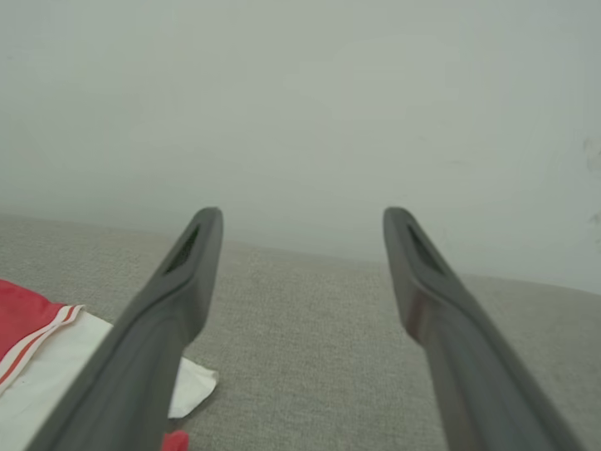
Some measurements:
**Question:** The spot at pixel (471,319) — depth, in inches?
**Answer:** 2.9 inches

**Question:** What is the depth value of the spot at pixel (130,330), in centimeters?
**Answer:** 7.4 centimeters

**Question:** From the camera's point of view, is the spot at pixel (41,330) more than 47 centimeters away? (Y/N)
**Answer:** N

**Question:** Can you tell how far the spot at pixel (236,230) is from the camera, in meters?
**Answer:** 0.621 meters

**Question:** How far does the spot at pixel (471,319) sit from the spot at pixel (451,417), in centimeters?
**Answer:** 1.7 centimeters

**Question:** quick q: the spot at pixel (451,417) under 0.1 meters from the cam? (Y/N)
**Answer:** Y

